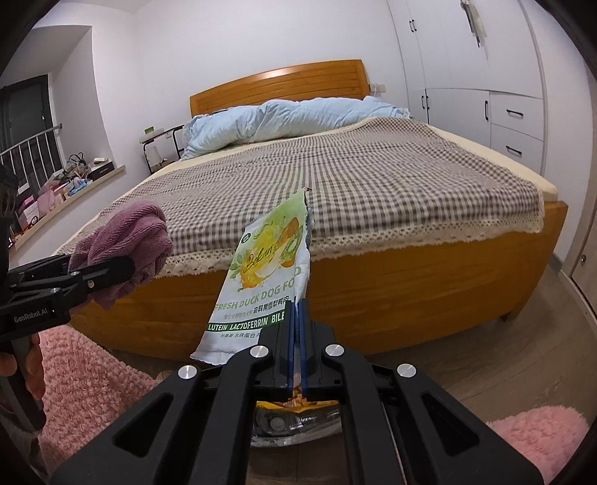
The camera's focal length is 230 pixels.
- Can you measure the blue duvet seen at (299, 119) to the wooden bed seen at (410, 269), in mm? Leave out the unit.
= 978
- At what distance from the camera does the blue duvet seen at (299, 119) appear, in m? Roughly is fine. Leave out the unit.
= 1.03
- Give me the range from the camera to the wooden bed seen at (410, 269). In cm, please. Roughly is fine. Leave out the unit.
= 34
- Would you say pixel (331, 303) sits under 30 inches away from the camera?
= Yes.
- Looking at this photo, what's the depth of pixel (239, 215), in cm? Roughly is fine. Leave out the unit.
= 35
